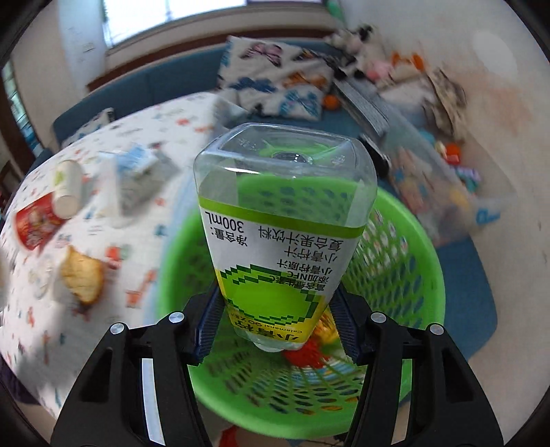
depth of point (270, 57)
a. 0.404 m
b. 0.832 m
b
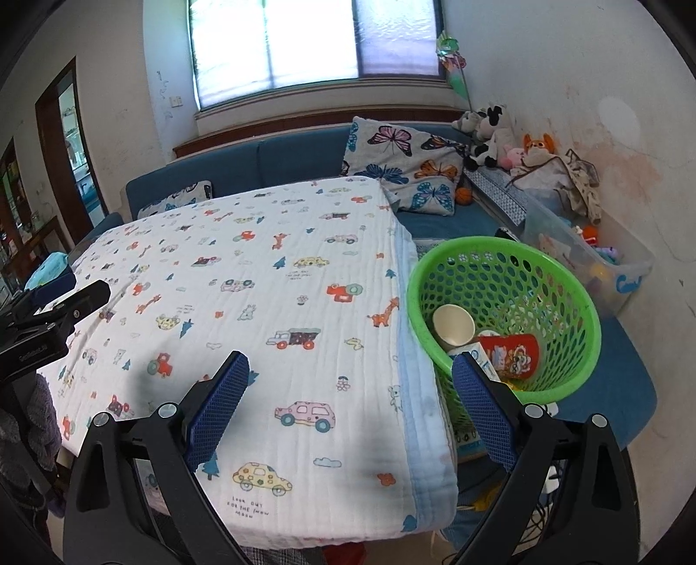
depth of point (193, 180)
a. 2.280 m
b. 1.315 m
b
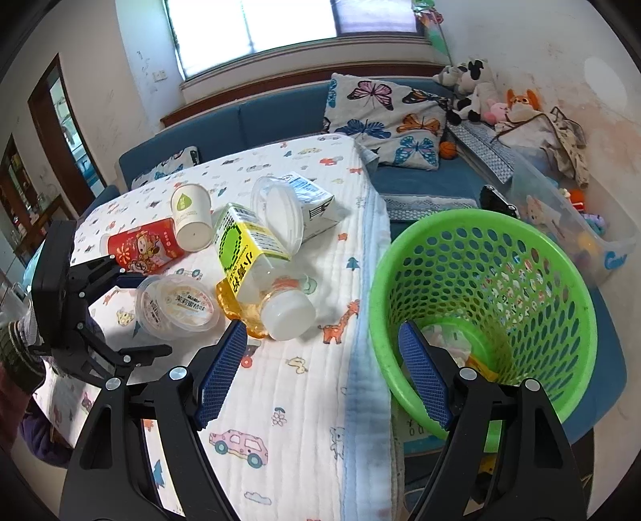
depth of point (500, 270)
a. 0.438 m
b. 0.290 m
b
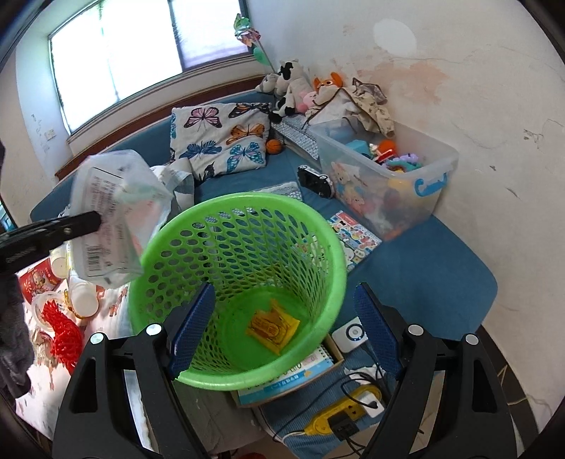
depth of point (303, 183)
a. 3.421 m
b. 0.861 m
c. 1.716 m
b
